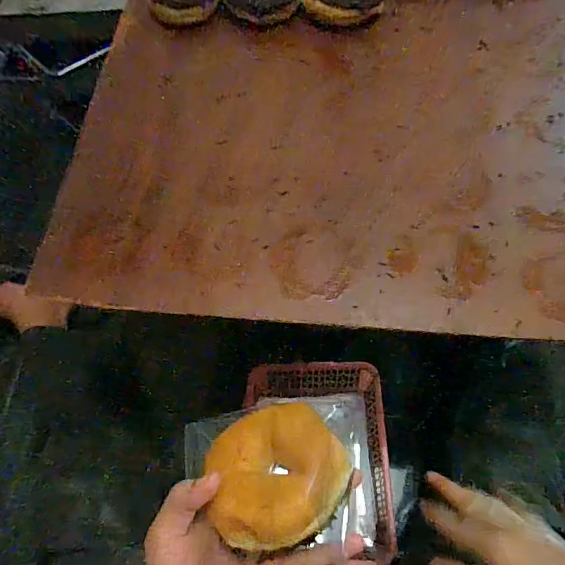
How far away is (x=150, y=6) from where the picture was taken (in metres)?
0.542

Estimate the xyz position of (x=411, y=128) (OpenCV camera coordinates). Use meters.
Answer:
(0.141, -0.166, 0.505)

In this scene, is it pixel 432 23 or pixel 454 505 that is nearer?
pixel 454 505

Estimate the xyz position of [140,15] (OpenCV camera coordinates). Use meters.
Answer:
(-0.157, -0.294, 0.532)

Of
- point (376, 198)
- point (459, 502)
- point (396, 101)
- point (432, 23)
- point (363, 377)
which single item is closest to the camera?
point (459, 502)

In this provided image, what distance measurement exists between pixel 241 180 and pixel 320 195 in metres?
0.081

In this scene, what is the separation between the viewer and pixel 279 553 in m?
0.257

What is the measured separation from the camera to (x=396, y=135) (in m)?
0.501

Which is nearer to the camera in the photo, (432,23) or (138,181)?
(138,181)

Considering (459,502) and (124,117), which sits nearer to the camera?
(459,502)

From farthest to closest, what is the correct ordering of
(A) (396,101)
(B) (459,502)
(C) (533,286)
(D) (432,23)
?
(D) (432,23) > (A) (396,101) > (C) (533,286) > (B) (459,502)

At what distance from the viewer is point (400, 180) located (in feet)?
1.536

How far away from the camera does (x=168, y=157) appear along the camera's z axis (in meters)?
0.453

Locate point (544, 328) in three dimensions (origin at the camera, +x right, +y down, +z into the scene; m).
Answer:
(0.226, 0.040, 0.385)

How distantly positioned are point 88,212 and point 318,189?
0.713 feet

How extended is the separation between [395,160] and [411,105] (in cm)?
8.9

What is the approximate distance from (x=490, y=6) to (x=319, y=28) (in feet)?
0.716

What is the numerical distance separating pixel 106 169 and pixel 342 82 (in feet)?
0.977

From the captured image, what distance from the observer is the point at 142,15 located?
535mm

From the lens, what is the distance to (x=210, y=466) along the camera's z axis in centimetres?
28.8

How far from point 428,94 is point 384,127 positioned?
7.8 centimetres

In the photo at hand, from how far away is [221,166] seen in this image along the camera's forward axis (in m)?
0.471

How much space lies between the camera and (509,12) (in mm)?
591
